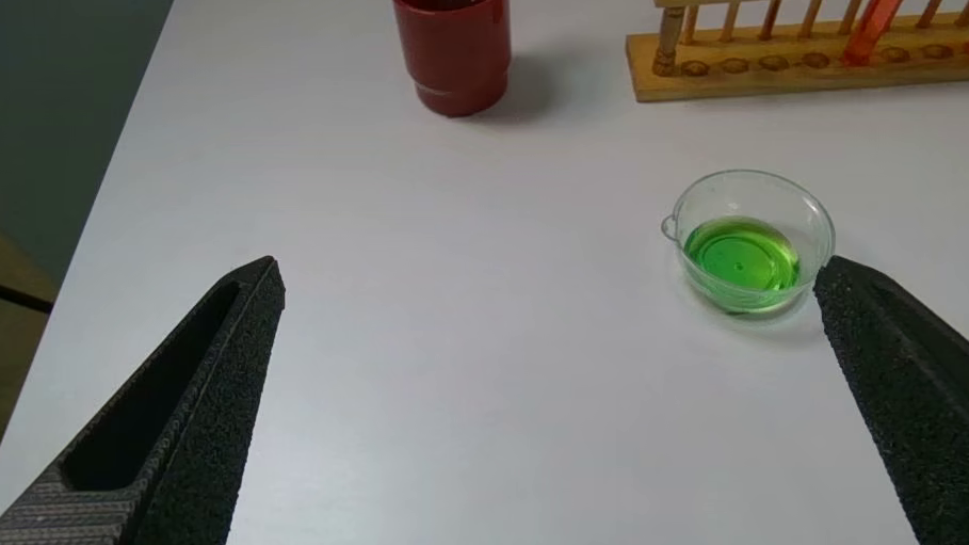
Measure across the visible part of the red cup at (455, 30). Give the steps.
Physical size ≈ 7.3 cm
Endpoints: (399, 30), (509, 30)
Size in the image = 509 − 399 = 110 px
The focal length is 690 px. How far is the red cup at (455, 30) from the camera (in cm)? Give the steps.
Distance from the camera = focal length × physical size / size in the image = 690 × 7.3 / 110 = 45.8 cm
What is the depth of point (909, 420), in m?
0.10
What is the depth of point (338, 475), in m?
0.36
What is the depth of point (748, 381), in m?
0.38
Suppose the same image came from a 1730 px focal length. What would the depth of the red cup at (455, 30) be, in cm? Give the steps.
Distance from the camera = focal length × physical size / size in the image = 1730 × 7.3 / 110 = 114.8 cm
